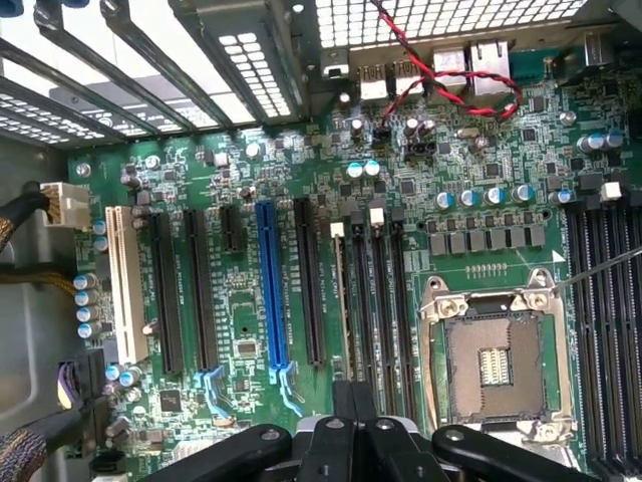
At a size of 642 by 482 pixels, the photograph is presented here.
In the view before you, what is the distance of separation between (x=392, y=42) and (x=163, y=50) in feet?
0.335

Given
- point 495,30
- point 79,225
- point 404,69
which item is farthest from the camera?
point 79,225

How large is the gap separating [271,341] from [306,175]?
0.306 feet

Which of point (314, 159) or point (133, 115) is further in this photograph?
point (314, 159)

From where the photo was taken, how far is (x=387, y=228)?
0.216 metres

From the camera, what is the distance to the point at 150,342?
226mm

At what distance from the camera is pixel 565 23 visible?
0.578 feet

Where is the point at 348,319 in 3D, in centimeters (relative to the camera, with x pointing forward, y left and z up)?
(21.8, -1.6, -4.1)

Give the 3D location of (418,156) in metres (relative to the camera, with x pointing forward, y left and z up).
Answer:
(0.211, -0.053, 0.048)

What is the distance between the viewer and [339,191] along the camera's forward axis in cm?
21.9

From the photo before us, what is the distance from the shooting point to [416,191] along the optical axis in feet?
0.709

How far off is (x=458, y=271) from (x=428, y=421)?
0.083 m

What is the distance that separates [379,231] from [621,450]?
6.77 inches

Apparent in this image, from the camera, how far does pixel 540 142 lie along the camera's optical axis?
0.211 meters

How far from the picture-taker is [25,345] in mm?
199

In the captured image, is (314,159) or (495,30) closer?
(495,30)

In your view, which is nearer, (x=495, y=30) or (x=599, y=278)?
(x=495, y=30)

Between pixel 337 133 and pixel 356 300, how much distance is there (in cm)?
9.3

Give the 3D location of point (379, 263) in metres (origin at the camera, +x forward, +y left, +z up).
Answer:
(0.214, -0.032, -0.010)

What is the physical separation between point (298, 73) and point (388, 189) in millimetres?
77

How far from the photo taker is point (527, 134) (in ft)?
0.691

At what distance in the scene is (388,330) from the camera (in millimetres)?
214

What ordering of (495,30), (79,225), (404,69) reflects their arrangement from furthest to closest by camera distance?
(79,225) → (404,69) → (495,30)
